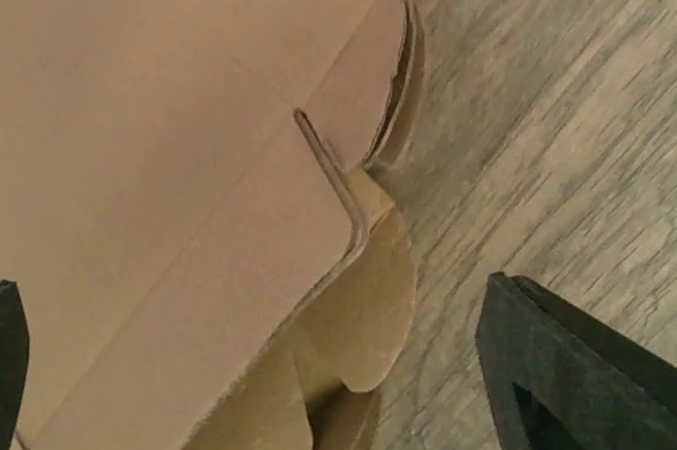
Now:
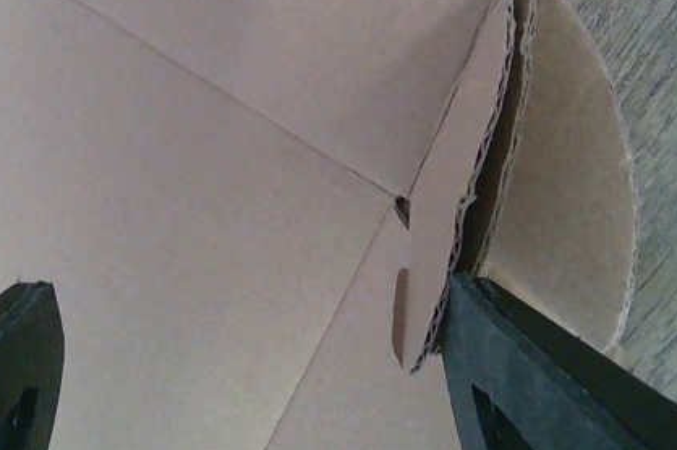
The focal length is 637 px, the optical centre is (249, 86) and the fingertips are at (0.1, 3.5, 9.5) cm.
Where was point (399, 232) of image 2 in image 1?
[292, 132]
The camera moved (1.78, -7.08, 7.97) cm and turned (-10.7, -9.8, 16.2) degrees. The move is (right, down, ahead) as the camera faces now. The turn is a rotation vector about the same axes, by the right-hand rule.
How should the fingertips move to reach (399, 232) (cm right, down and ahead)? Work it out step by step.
Match in image 1: (292, 132)
Lens distortion: small
Without the rotation = (292, 132) rotated by (10.7, 9.8, -16.2) degrees = (398, -17)
Parallax in y = -17 - 232 = -249 px
Pixels from centre = -17 - 86 = -103 px
Depth = (focal length * move down - pixels from centre * move ahead) / parallax = (637 * (-7.08) - (-103) * 7.97) / (-249) = (-4509.96 - (-820.91)) / (-249) = -3689.05 / (-249) = 14.8 cm
Right of the camera = (x - centre x) * depth / focal length = (399 - 249) * 14.8 / 637 = 3.5 cm
Down from the camera = (y - centre y) * depth / focal length = (232 - 86) * 14.8 / 637 = 3.4 cm
Offset = (right, down, depth) - fingertips = (3.5, 3.4, 14.8) - (0.1, 3.5, 9.5) = (3.4, -0.1, 5.3) cm
If I closed now, would that point be between the fingertips? no
